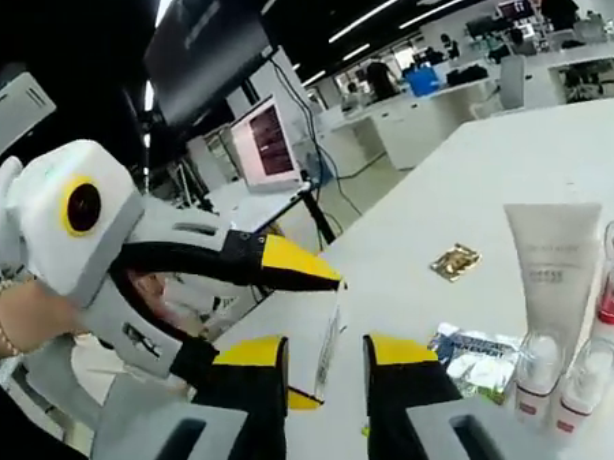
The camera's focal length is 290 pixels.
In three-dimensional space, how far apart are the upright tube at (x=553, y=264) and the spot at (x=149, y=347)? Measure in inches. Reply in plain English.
Around 9 inches.
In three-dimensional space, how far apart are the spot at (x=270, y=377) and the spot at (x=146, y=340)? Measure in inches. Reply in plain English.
Around 3 inches.
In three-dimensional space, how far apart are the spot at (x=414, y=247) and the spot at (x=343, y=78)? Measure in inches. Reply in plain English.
Around 205 inches.
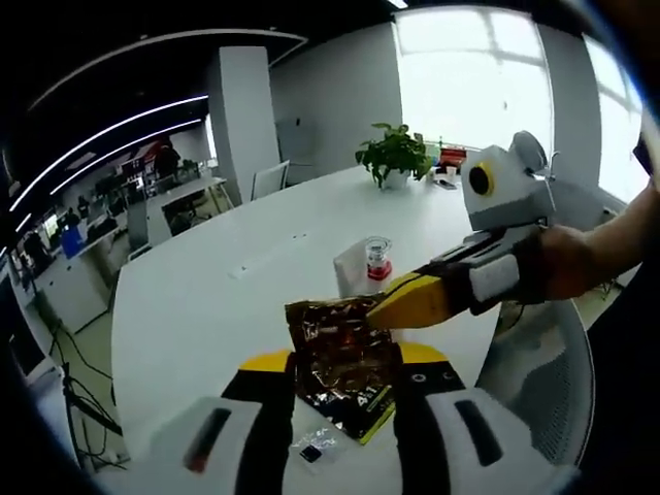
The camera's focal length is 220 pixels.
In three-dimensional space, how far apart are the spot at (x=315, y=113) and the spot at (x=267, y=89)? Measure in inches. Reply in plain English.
Around 33 inches.
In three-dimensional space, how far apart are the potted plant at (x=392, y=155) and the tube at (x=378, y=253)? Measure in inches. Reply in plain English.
Around 31 inches.
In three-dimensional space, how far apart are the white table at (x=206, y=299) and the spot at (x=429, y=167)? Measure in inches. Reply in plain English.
Around 45 inches.
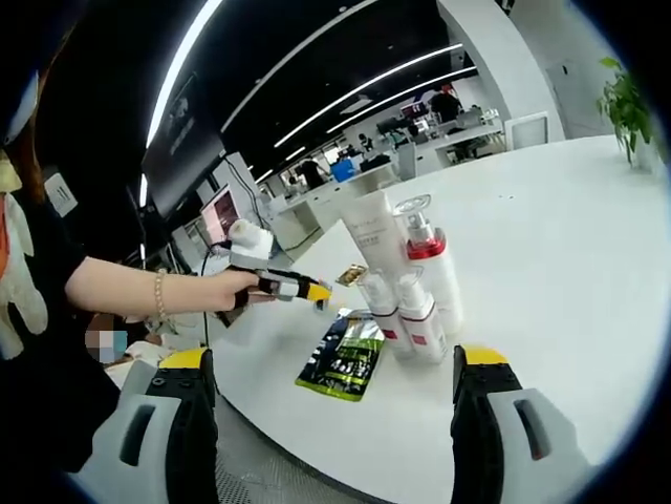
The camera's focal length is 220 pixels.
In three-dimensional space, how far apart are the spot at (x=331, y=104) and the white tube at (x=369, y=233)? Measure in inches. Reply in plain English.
Around 208 inches.
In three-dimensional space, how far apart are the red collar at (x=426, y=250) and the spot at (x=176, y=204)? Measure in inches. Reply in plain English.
Around 37 inches.
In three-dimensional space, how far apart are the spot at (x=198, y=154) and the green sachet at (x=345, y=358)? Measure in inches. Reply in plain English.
Around 28 inches.
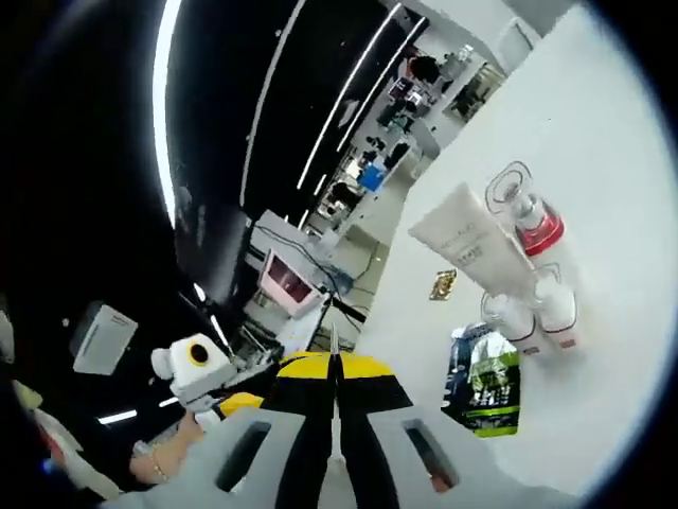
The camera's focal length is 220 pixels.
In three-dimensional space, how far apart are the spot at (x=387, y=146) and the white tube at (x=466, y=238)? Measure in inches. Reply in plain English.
Around 226 inches.
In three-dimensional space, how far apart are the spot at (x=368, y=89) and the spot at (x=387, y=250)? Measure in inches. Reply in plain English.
Around 170 inches.
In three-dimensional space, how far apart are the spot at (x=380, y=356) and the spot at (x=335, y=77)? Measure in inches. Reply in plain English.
Around 186 inches.
